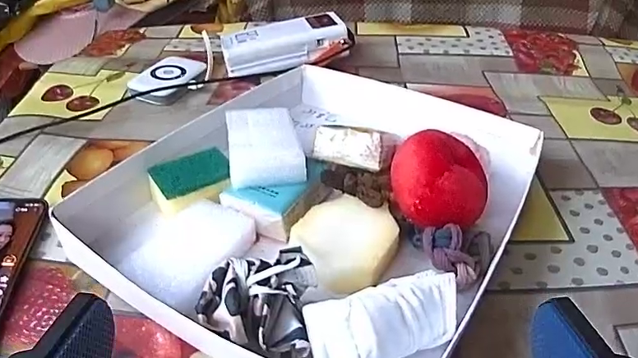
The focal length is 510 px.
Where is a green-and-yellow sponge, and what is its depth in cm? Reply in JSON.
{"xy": [187, 180], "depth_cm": 34.1}
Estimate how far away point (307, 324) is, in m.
0.241
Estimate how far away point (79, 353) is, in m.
0.089
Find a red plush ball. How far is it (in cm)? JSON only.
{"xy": [440, 176], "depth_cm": 28.9}
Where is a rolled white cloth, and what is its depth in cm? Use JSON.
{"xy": [378, 326], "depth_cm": 23.4}
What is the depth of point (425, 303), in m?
0.246
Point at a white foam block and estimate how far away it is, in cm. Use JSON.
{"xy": [265, 147], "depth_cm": 34.8}
